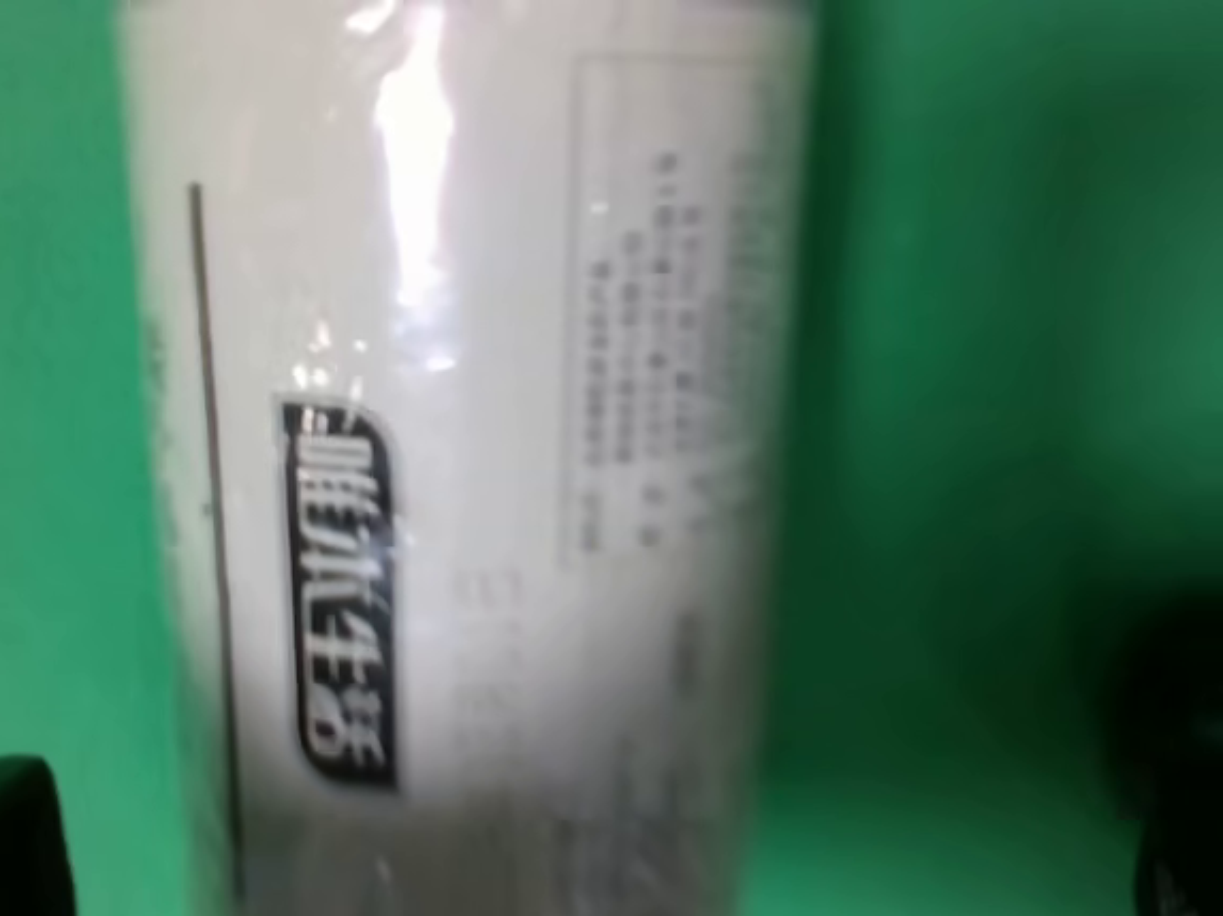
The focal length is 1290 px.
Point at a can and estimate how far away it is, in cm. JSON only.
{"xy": [479, 537], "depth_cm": 11.1}
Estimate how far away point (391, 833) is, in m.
0.118
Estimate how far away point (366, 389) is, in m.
0.106
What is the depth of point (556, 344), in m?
0.107
